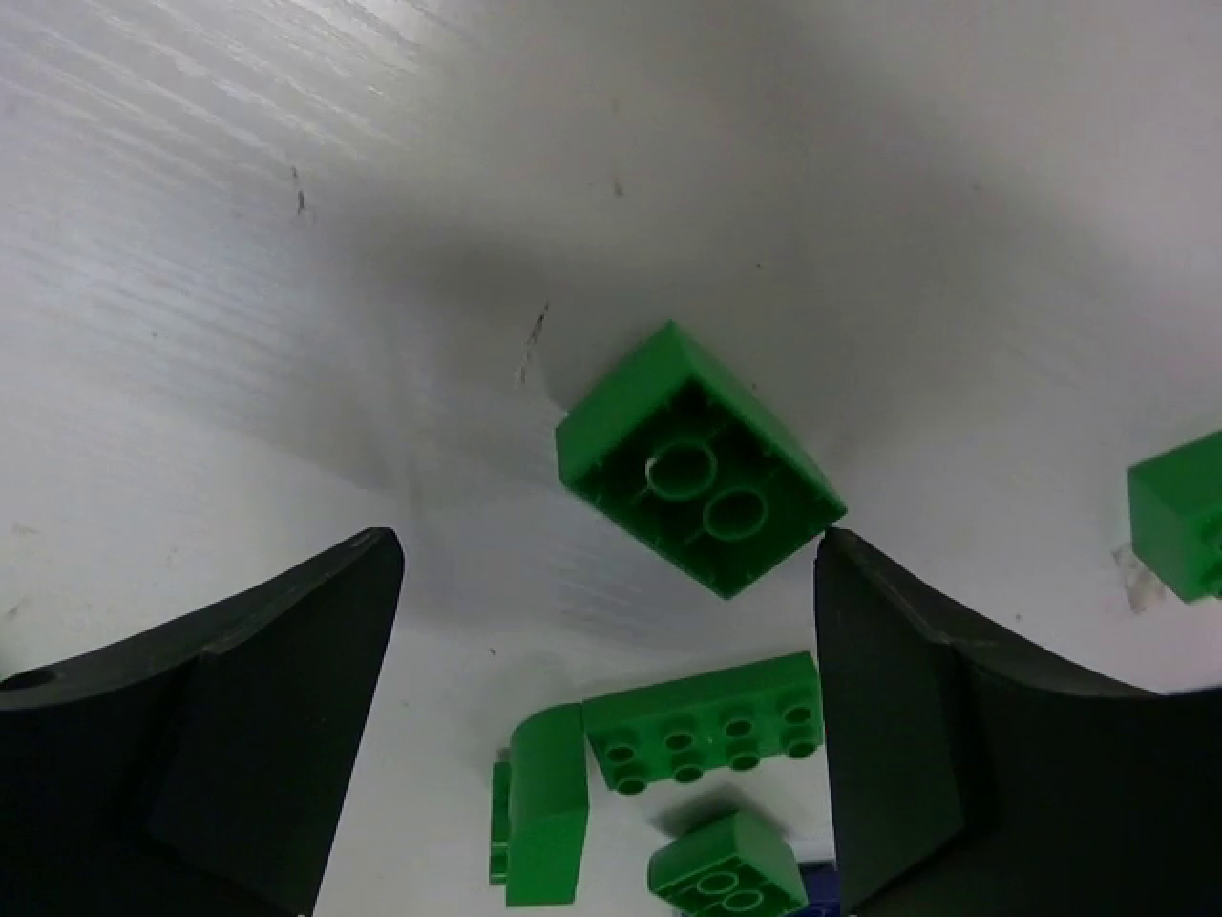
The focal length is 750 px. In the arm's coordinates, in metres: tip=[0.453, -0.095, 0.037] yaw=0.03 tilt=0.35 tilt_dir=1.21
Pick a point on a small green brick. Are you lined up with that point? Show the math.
Small green brick: at (732, 868)
Going straight down, the gripper lands at: (572, 499)
Gap right in the picture ≈ 0.043 m
Gap up in the picture ≈ -0.129 m
Picture right, in the arm's axes = (cos(yaw), sin(yaw)) = (cos(0.03), sin(0.03)) = (1.000, 0.030)
Picture up, in the arm's axes = (-sin(yaw), cos(yaw)) = (-0.030, 1.000)
Move = gap right · picture right + gap up · picture up = 0.043 · (1.000, 0.030) + (-0.129) · (-0.030, 1.000) = (0.047, -0.128) m
New position = tip + move = (0.453, -0.095) + (0.047, -0.128) = (0.500, -0.223) m
Distance to move = √(0.047² + (-0.128)²) = 0.136 m
Lined up (within 0.02 m)? 0.136 ≥ 0.02, so no
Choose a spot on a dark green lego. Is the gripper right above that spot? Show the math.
Dark green lego: at (1177, 486)
Going straight down, the gripper lands at: (572, 499)
Gap right in the picture ≈ 0.135 m
Gap up in the picture ≈ 0.001 m
Picture right, in the arm's axes = (cos(yaw), sin(yaw)) = (cos(0.03), sin(0.03)) = (1.000, 0.030)
Picture up, in the arm's axes = (-sin(yaw), cos(yaw)) = (-0.030, 1.000)
Move = gap right · picture right + gap up · picture up = 0.135 · (1.000, 0.030) + 0.001 · (-0.030, 1.000) = (0.135, 0.005) m
New position = tip + move = (0.453, -0.095) + (0.135, 0.005) = (0.588, -0.090) m
Distance to move = √(0.135² + 0.005²) = 0.135 m
Lined up (within 0.02 m)? 0.135 ≥ 0.02, so no
